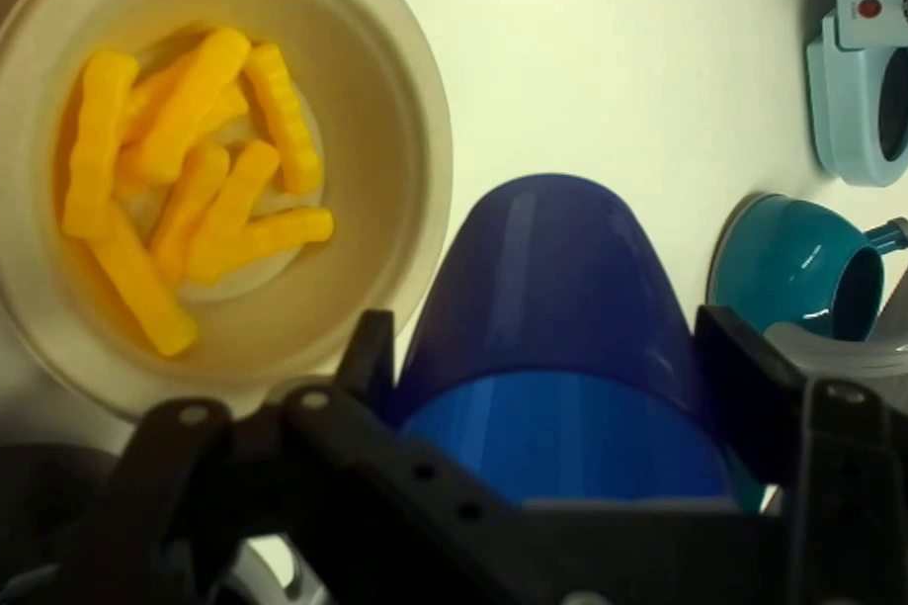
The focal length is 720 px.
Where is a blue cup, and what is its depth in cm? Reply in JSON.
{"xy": [796, 270], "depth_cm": 42.4}
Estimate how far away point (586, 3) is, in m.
0.354
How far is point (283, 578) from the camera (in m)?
0.191
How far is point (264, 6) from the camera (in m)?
0.224
